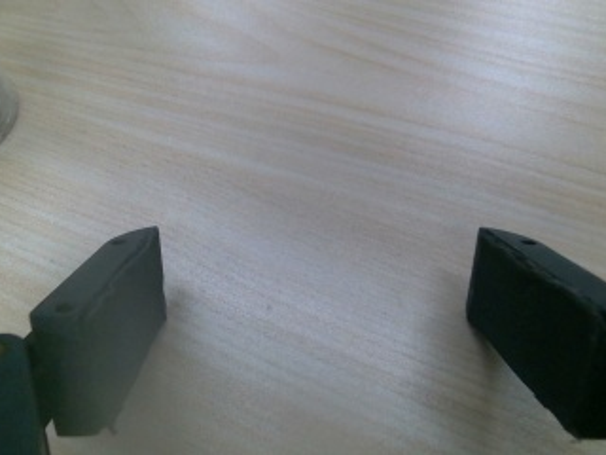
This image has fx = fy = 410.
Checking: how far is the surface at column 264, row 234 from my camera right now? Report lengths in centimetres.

12.7

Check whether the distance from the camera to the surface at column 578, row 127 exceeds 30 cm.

Nope.

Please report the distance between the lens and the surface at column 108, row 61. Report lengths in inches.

6.3

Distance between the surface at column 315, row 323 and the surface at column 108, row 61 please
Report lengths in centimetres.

13.2

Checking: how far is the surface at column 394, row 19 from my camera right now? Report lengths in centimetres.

17.6

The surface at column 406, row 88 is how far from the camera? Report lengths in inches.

6.2

